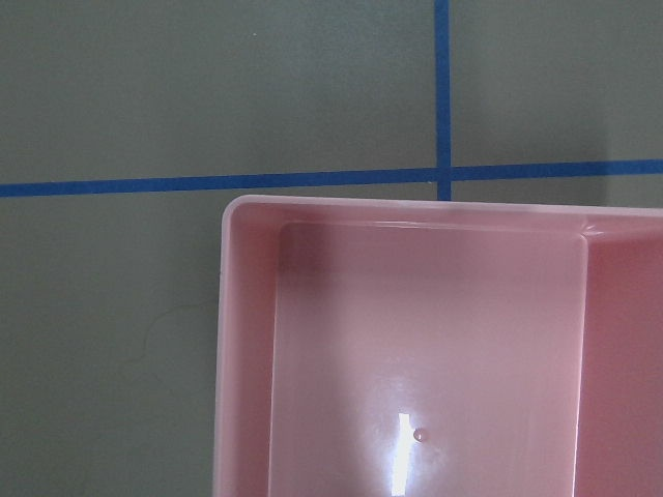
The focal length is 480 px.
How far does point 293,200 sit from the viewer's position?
25.4cm

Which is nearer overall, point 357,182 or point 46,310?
point 357,182

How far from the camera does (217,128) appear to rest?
0.361m

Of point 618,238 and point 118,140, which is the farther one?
point 118,140

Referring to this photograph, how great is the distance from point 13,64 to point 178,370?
0.272 metres

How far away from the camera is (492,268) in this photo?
0.343 meters

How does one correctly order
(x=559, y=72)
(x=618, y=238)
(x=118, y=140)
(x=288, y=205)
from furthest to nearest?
(x=118, y=140)
(x=559, y=72)
(x=618, y=238)
(x=288, y=205)

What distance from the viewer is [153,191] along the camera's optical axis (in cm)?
36.6

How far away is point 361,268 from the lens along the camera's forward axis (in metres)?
0.351

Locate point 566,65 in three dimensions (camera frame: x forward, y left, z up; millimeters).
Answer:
(338, -165, 128)

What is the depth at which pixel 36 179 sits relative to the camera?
14.74 inches

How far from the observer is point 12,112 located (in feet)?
1.229

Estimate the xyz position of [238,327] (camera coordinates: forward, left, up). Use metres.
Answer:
(0.281, 0.055, -0.047)

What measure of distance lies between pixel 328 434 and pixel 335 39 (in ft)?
0.956

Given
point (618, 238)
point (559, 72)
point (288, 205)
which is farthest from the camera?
point (559, 72)

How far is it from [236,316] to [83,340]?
0.175 meters

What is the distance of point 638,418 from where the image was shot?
27.8 cm

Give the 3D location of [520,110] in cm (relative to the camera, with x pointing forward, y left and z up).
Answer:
(34.1, -13.4, 9.7)

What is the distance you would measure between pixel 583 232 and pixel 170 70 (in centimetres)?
32.2

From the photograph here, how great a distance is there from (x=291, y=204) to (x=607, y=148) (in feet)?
0.767

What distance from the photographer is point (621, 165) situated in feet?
1.104

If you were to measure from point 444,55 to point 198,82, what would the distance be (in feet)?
0.601
